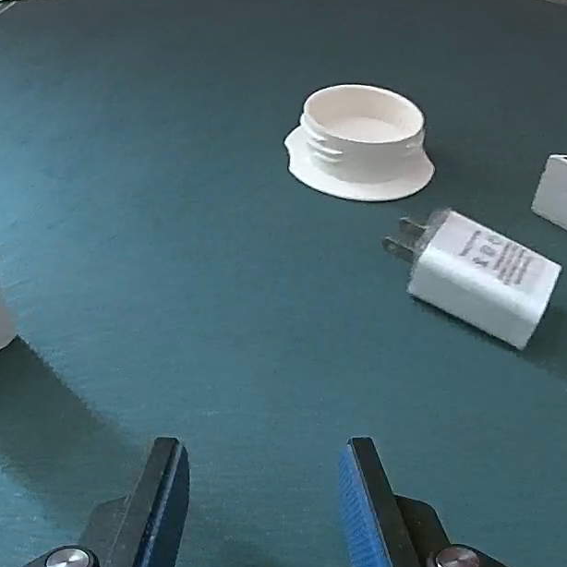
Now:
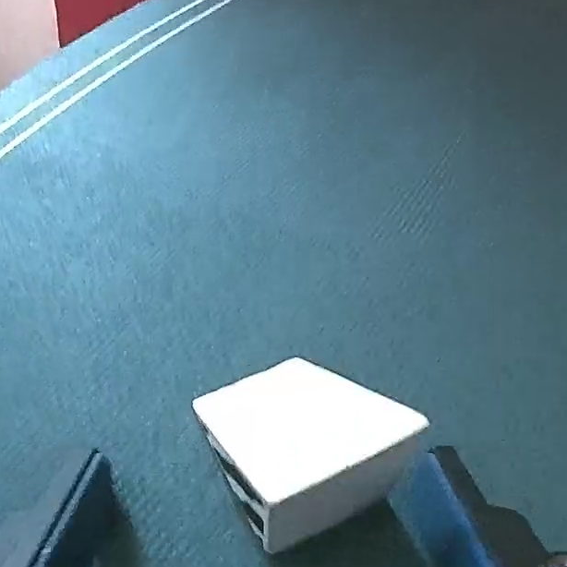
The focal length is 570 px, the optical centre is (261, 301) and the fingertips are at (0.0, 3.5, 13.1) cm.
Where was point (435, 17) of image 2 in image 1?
[89, 32]
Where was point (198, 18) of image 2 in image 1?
out of view
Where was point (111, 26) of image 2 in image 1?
out of view
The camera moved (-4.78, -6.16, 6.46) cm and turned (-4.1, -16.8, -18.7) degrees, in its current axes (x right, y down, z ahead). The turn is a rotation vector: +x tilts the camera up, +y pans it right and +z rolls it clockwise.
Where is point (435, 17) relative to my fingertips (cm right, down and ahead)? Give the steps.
In image 1: (89, 32)
Lens distortion: too large to triangulate
Estimated depth ≈ 28.0 cm
Right of the camera ≈ 9.7 cm
Down from the camera ≈ -15.9 cm
Offset = (right, down, depth) − fingertips = (9.7, -15.9, 28.0) − (0.0, 3.5, 13.1) = (9.7, -19.4, 14.9) cm
Between the fingers? no
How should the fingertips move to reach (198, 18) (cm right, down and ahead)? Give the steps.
In image 1: out of view, so can't triangulate
Estimated depth ≈ 27.7 cm
Right of the camera ≈ -3.4 cm
Down from the camera ≈ -15.1 cm
Offset = (right, down, depth) − fingertips = (-3.4, -15.1, 27.7) − (0.0, 3.5, 13.1) = (-3.4, -18.6, 14.6) cm
Between the fingers? no
